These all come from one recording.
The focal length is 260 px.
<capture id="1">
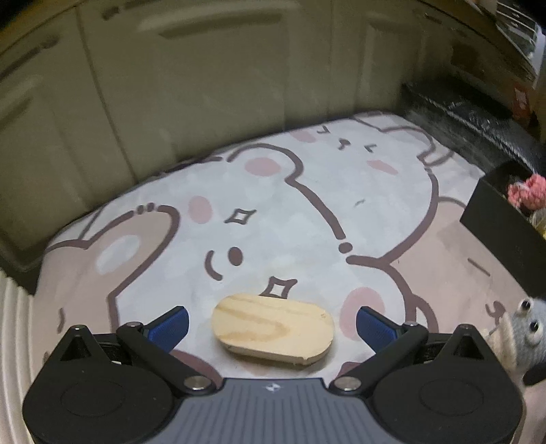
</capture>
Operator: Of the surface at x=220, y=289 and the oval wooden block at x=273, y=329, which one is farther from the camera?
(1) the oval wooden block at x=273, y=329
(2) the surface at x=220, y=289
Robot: (2)
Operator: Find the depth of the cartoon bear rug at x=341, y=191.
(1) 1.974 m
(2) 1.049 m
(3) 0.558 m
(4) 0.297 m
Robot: (4)
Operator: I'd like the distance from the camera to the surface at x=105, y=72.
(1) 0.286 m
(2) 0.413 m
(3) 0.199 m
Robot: (3)
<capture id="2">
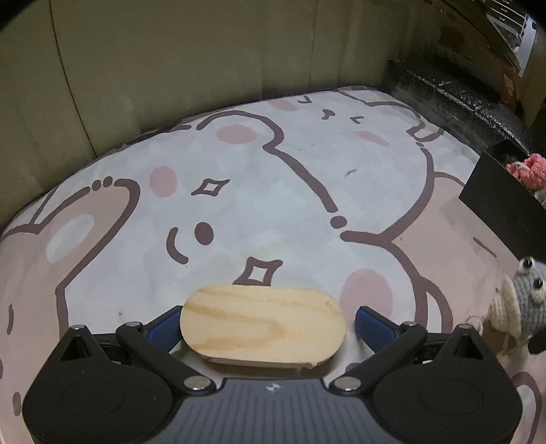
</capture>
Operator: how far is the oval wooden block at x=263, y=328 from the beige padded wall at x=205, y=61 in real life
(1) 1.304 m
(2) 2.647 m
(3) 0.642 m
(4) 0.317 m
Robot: (4)
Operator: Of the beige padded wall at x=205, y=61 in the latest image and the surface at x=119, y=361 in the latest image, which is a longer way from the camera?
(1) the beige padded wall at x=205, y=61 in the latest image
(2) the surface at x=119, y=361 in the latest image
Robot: (1)
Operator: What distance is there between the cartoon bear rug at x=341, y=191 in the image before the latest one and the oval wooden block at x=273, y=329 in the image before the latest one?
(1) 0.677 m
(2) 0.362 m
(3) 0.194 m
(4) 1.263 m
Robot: (3)
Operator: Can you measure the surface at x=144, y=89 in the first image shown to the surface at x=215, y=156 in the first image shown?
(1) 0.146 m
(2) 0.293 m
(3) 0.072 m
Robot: (1)
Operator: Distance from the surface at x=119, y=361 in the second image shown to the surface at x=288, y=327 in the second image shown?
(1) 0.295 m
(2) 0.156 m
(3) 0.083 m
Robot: (3)
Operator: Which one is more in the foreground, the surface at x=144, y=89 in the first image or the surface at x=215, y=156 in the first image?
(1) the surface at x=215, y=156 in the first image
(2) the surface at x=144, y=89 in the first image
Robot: (2)
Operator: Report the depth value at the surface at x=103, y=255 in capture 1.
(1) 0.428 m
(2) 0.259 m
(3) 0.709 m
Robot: (2)
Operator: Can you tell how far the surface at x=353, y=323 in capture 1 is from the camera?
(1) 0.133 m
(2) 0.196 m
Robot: (2)
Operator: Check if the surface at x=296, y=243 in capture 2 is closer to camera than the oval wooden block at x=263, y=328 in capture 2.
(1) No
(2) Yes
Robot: (1)
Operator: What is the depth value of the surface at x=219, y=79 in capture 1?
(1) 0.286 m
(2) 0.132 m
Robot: (1)
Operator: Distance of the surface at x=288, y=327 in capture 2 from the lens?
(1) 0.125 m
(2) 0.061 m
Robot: (1)
